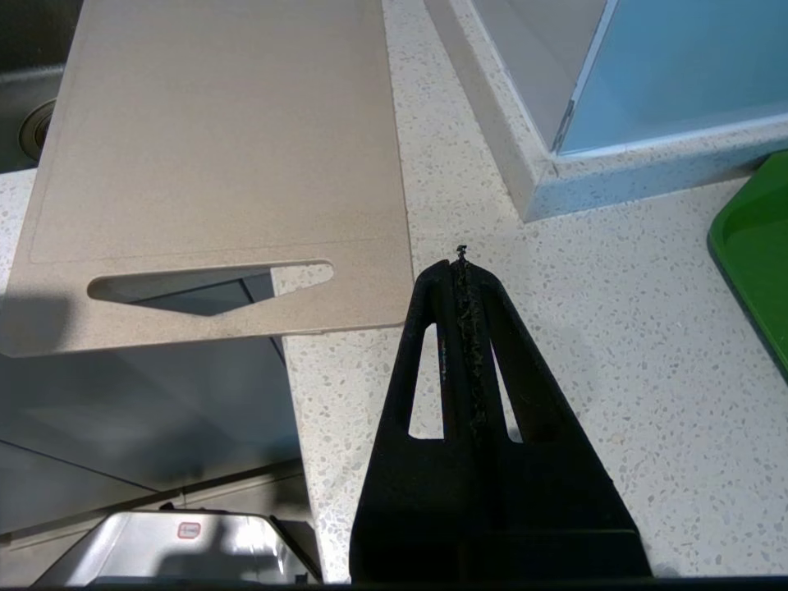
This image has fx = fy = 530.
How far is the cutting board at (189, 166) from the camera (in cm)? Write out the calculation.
Actual size ≈ 25.0 cm
Edges: (36, 179), (397, 150)
Size in the image = √((397 - 36)² + (179 - 150)²) = 362 px
Depth = focal length × actual size / size in the image = 530 × 25.0 / 362 = 36.6 cm
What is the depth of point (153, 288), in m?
0.331
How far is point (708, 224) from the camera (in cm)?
37.9
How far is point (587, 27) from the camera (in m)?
0.260
